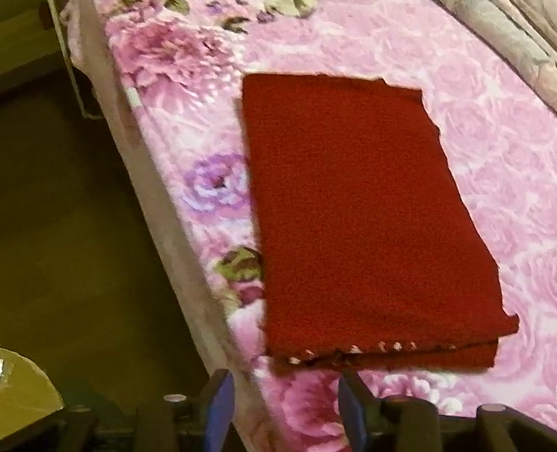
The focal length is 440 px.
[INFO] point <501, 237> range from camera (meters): 0.560
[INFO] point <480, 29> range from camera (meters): 0.836
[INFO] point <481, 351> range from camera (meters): 0.430
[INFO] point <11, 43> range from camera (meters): 1.203
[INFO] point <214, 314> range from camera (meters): 0.493
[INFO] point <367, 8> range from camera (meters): 0.853
